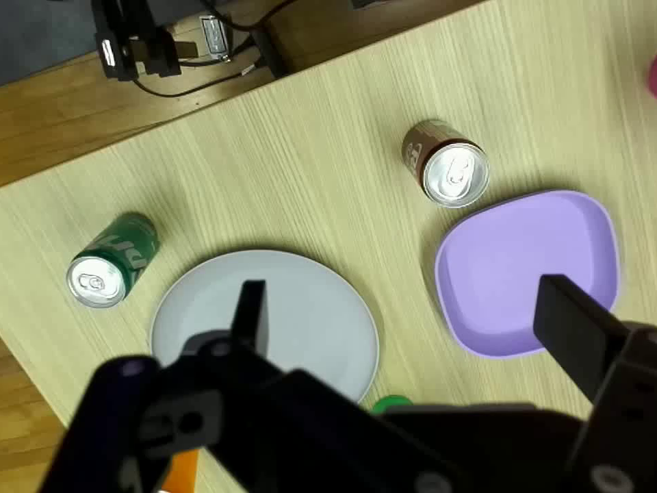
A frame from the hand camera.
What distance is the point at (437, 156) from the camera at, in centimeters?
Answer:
41.1 cm
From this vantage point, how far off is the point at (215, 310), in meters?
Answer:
0.572 m
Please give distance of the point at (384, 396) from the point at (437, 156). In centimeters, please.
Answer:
33.8 cm
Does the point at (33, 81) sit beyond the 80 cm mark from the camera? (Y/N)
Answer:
Y
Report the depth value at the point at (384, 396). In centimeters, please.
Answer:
62.6 cm
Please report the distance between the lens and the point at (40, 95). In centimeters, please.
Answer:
129.0 cm
